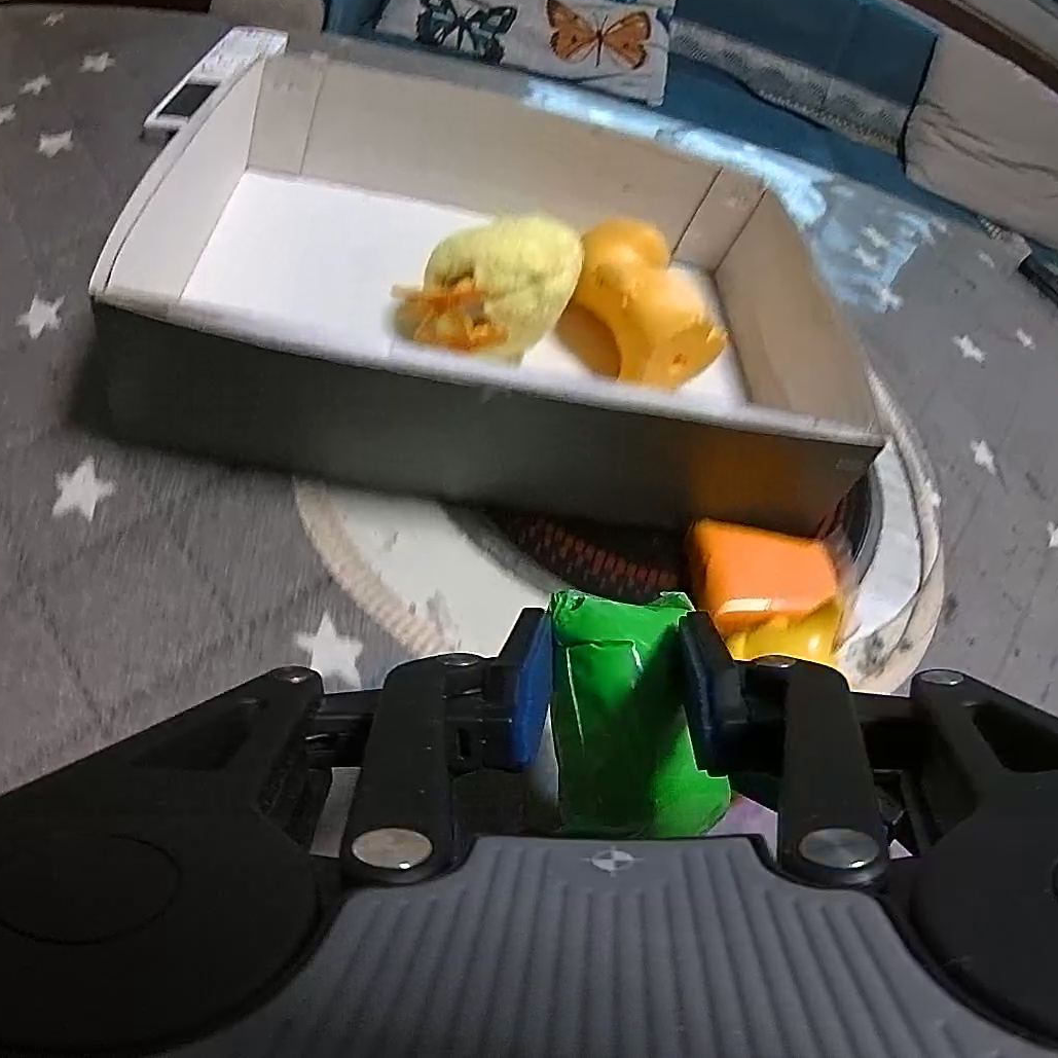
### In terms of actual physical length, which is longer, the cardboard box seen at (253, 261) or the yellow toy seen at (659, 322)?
the cardboard box

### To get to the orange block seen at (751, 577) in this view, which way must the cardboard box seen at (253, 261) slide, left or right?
right

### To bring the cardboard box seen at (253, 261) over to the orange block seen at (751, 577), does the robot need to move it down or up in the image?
down

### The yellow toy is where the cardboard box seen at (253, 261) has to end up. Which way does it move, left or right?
right

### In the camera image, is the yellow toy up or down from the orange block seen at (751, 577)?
up

